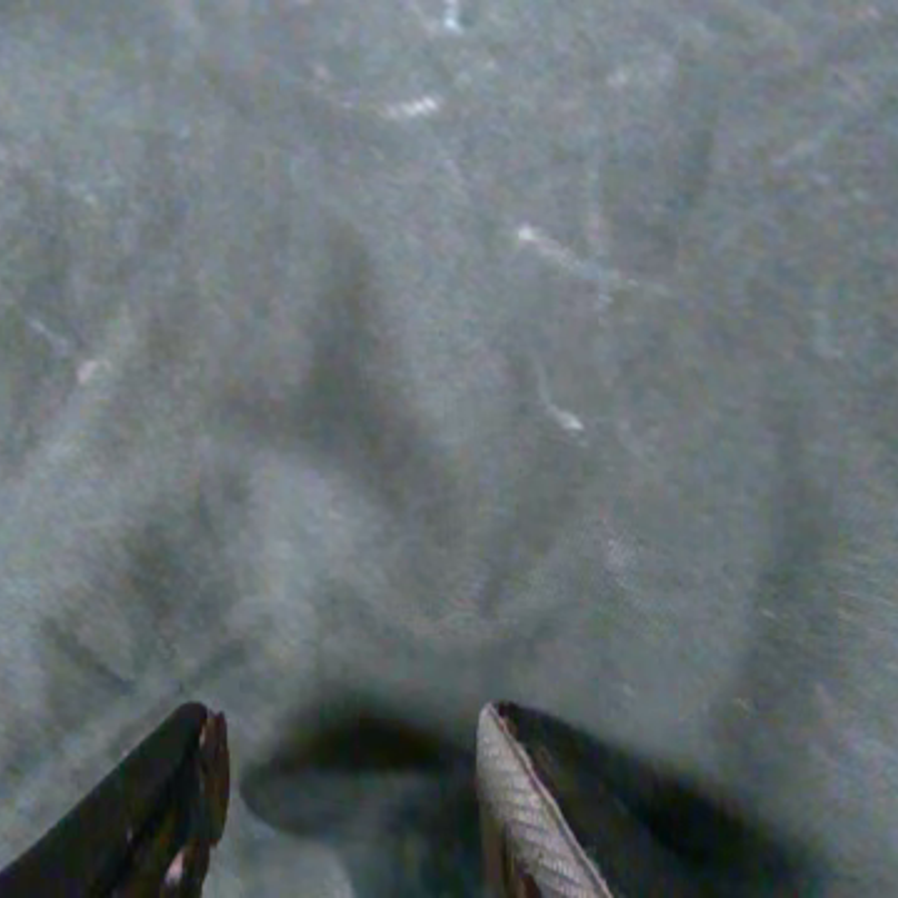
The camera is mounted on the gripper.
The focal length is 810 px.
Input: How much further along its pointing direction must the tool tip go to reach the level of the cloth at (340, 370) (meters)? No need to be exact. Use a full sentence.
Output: The axial distance from the jaws to the cloth at (340, 370) is 0.06 m.
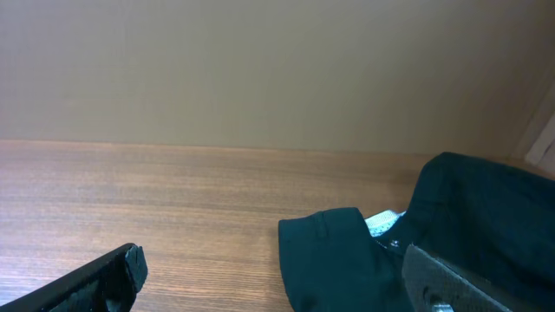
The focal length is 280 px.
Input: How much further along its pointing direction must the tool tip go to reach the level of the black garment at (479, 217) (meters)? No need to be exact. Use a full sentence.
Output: The axial distance from the jaws to the black garment at (479, 217) is 0.18 m.
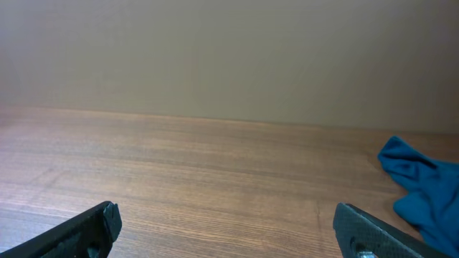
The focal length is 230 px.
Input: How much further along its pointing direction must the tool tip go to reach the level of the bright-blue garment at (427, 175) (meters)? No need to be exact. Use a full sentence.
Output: The axial distance from the jaws to the bright-blue garment at (427, 175) is 0.23 m.
